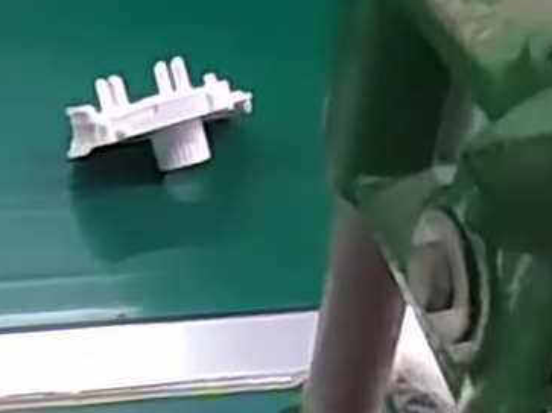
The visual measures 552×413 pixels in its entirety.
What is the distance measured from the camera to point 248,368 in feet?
1.675

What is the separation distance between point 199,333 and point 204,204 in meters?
0.096

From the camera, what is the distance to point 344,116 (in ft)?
1.095

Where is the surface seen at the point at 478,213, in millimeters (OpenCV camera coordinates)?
(37, 1, 224)

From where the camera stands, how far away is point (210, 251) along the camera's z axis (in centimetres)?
60.0

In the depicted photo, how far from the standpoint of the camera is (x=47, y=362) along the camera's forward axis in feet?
1.668

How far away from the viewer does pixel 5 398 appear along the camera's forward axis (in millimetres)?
491

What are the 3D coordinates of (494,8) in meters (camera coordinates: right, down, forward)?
(0.049, -0.045, 0.277)

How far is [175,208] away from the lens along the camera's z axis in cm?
60.0

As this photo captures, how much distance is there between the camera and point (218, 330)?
0.526 metres

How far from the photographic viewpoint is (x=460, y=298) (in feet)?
0.843

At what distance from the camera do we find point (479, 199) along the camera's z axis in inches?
8.79

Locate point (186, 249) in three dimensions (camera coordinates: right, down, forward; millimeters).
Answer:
(-47, 22, 600)

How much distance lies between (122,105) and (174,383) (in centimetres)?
14.8
